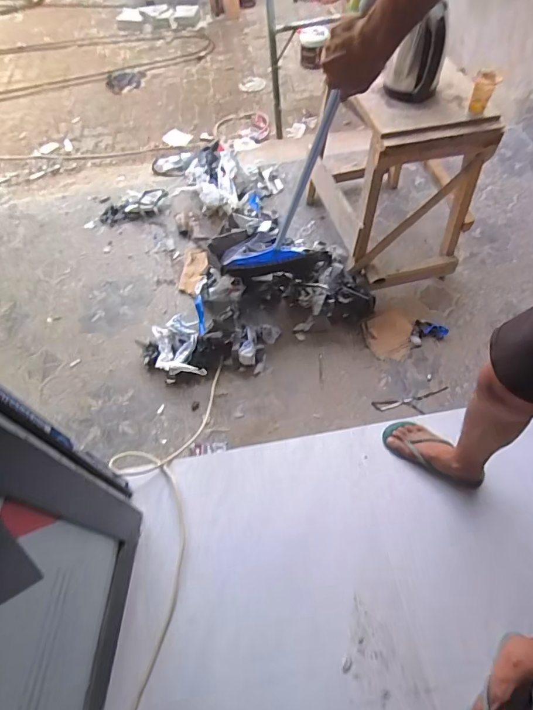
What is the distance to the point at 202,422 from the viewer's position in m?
1.292

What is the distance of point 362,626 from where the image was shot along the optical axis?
928 millimetres

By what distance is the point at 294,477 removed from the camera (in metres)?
1.078

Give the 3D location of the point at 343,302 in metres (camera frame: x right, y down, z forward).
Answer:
(0.257, -0.175, 1.384)

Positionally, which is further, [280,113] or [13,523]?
[280,113]

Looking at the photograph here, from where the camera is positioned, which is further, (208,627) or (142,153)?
(142,153)

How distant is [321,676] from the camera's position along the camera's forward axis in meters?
0.881

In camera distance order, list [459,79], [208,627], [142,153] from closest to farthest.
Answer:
[208,627] < [459,79] < [142,153]

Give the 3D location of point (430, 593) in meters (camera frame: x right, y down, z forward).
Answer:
(0.380, 0.556, 0.962)

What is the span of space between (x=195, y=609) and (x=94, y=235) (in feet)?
4.903

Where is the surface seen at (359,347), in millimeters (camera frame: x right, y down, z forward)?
(323, -27, 1433)

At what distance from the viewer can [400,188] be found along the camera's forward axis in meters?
1.825

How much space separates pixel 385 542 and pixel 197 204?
1.476 metres

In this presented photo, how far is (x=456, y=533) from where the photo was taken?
3.362ft

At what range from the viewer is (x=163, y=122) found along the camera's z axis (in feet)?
7.783

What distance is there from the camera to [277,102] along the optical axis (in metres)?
2.365

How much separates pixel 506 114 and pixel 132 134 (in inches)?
78.79

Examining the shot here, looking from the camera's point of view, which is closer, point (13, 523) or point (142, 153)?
point (13, 523)

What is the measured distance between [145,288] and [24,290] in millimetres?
491

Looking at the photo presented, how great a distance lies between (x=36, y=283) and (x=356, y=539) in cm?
152.3

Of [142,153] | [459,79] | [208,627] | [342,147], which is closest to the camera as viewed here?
[208,627]

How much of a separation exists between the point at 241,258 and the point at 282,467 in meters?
0.653

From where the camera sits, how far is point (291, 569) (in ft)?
3.225
